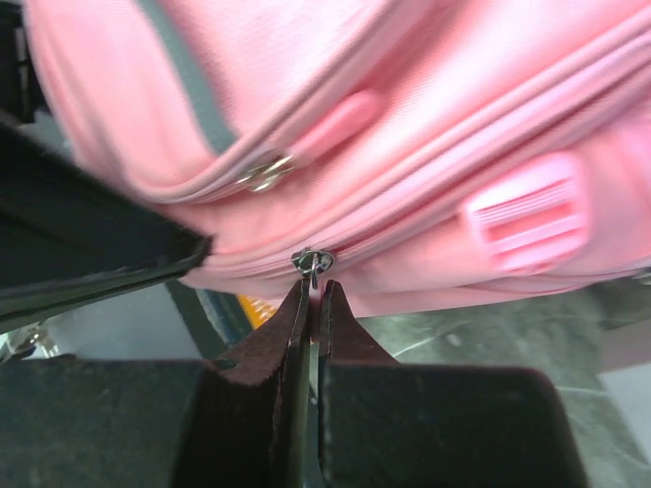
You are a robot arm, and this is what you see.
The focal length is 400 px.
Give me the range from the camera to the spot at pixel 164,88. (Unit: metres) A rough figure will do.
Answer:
About 0.13m.
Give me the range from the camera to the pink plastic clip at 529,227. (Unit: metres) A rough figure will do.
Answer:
About 0.11m.
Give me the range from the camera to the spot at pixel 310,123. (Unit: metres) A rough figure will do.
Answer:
About 0.11m.
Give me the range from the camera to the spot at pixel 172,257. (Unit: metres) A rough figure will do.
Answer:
About 0.14m.
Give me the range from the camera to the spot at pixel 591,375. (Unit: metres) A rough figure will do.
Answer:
About 0.20m.
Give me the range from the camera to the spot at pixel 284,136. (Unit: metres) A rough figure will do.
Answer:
About 0.11m.
